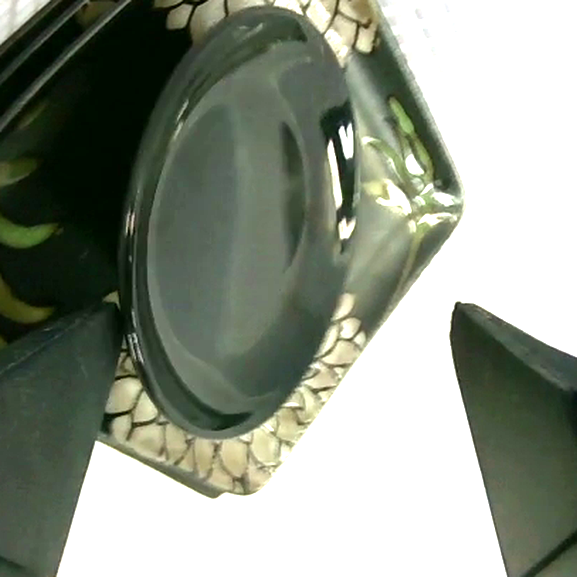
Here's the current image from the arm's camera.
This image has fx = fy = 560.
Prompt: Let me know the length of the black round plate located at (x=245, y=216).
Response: I'd guess 15.3 centimetres.

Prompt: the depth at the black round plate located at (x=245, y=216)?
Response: Roughly 19.9 centimetres from the viewpoint.

